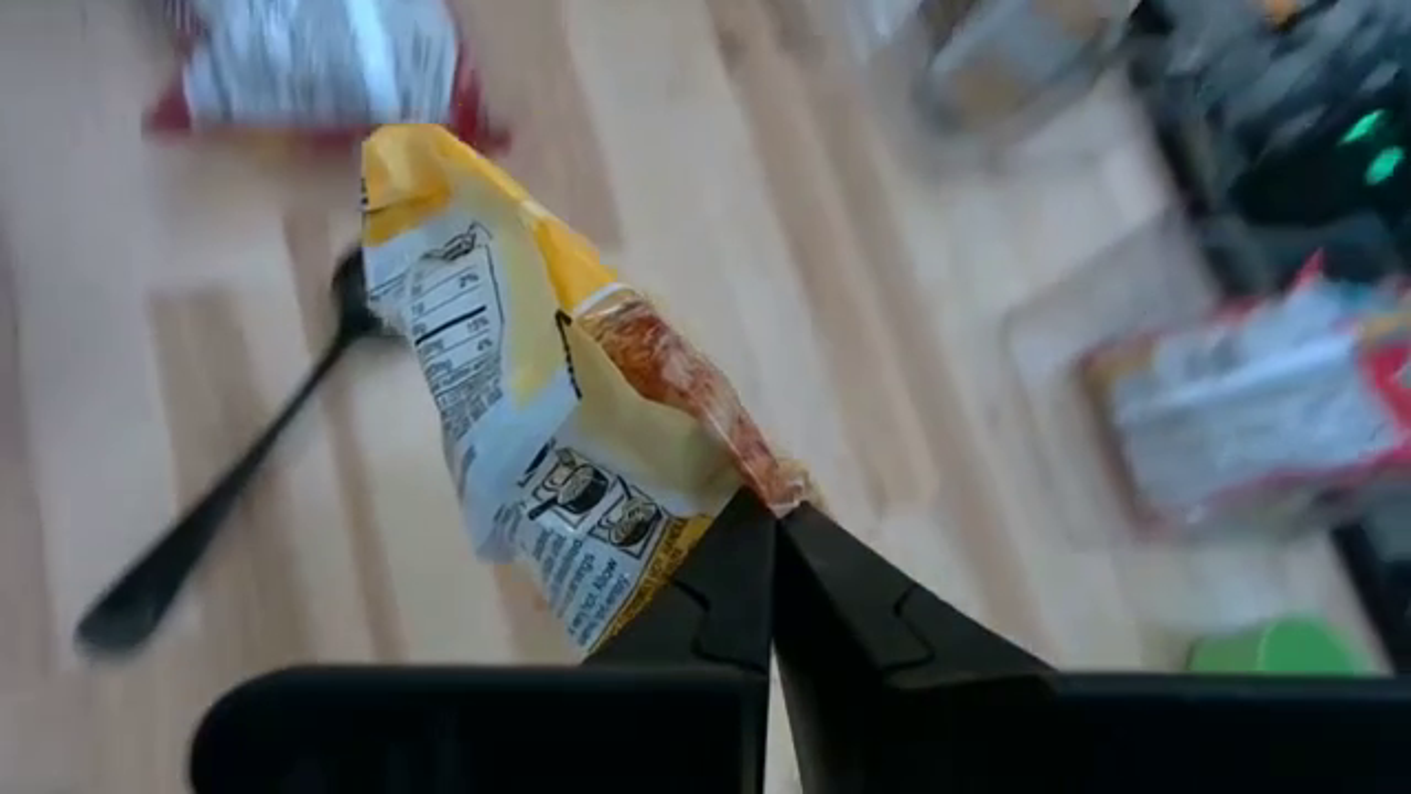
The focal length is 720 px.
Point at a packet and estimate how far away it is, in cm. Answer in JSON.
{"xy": [605, 440], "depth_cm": 11.3}
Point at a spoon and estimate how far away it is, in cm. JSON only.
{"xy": [124, 616], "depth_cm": 20.4}
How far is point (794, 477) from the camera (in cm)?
10.4
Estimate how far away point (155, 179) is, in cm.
24.2
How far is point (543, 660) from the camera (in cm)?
25.5
